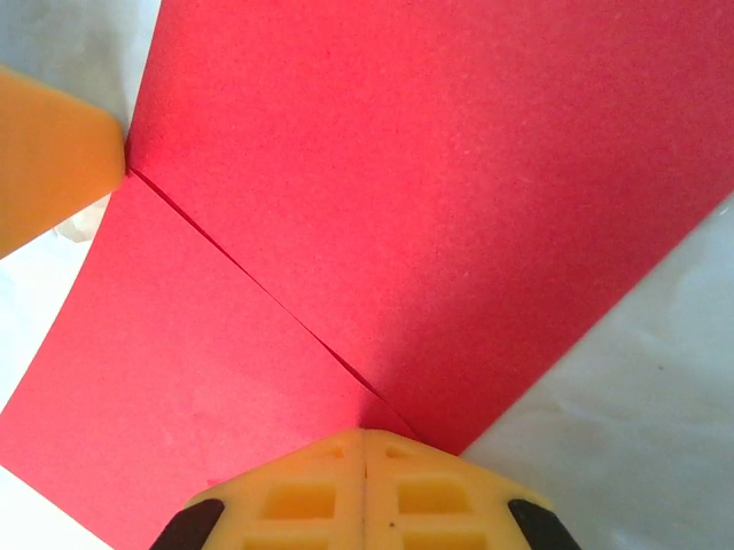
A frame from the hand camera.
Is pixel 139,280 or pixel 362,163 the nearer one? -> pixel 362,163
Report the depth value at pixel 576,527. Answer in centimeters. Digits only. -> 7.1
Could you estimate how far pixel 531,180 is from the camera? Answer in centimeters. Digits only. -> 6.1
